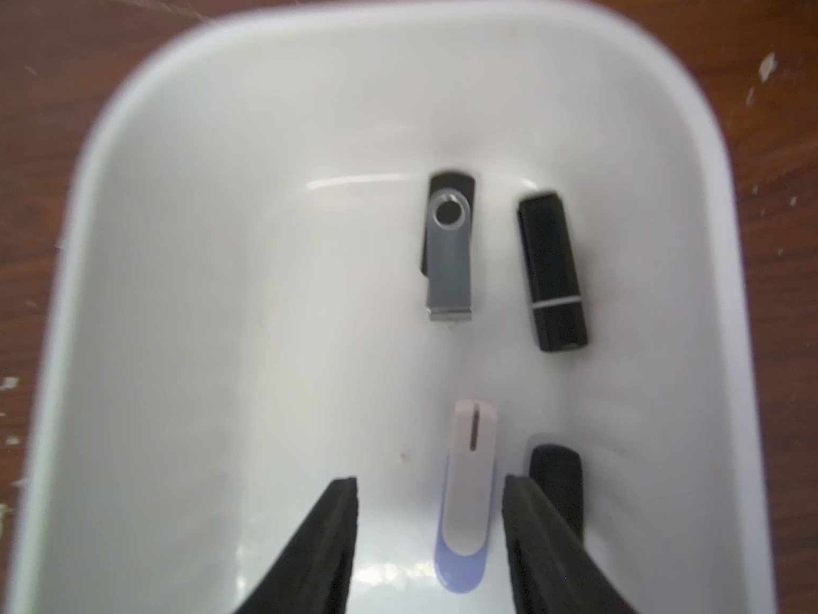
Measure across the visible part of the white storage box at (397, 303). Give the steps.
Physical size ≈ 16.9 cm
Endpoints: (55, 303), (744, 303)
Size in pixels = 744 − 55 = 689 px
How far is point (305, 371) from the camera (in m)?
0.151
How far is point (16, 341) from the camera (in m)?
0.172
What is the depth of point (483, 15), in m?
0.099
